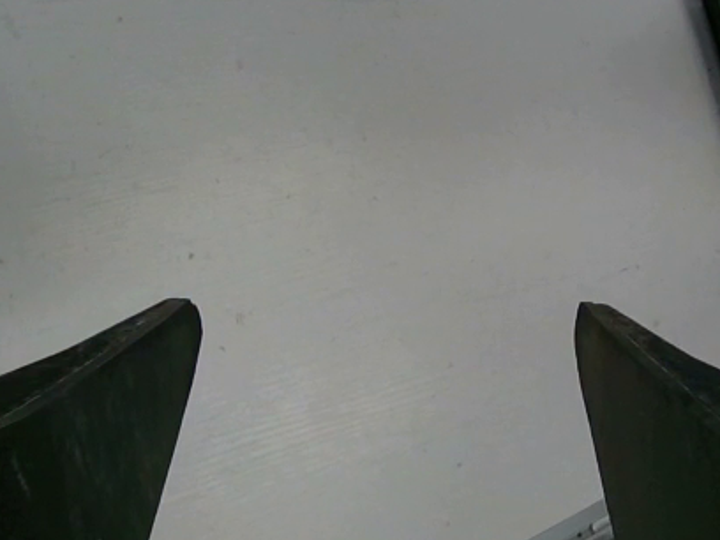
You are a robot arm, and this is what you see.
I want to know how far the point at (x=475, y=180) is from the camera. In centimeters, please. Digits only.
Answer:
47.7
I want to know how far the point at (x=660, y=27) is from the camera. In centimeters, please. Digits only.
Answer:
55.8
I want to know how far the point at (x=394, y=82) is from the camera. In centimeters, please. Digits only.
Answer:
45.6
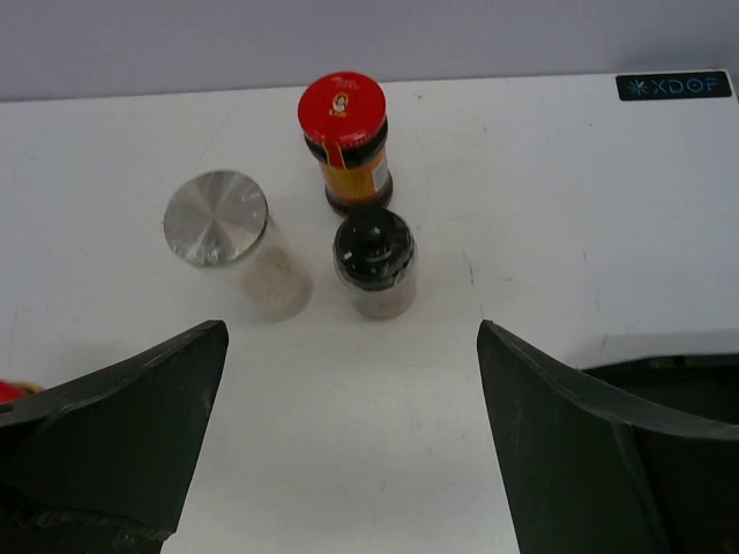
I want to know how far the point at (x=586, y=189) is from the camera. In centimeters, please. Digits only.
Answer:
43.6
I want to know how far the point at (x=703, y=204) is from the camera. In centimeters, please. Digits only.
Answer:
42.0
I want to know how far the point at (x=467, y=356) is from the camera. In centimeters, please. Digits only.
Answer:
39.5
